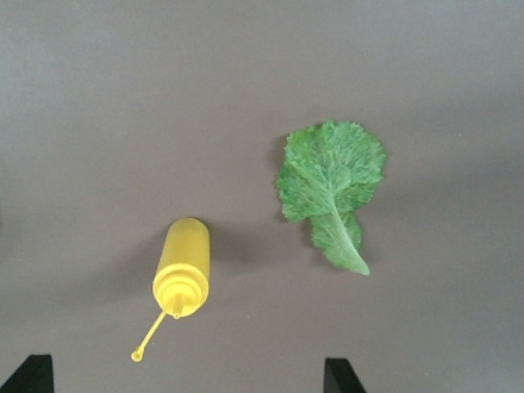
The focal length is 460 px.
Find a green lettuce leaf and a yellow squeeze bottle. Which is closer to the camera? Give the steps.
Green lettuce leaf: at (330, 175), depth: about 48.5 cm
Yellow squeeze bottle: at (181, 281), depth: about 38.2 cm
Comparison: 38.2 < 48.5
Closer: yellow squeeze bottle
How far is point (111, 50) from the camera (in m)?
0.47
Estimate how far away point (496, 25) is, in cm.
46.4
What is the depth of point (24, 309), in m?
0.55
